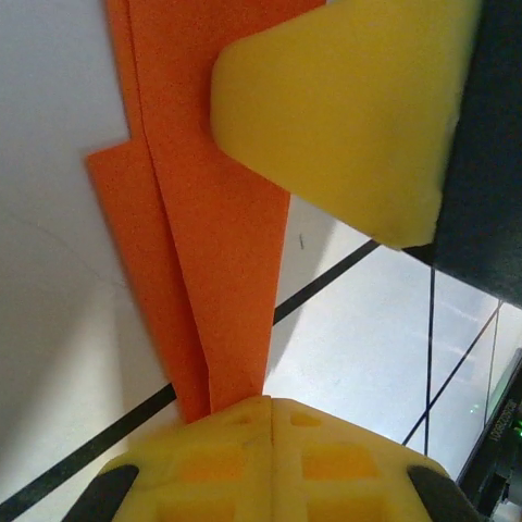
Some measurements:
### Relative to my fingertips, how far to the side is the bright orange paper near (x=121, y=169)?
left 2.2 cm

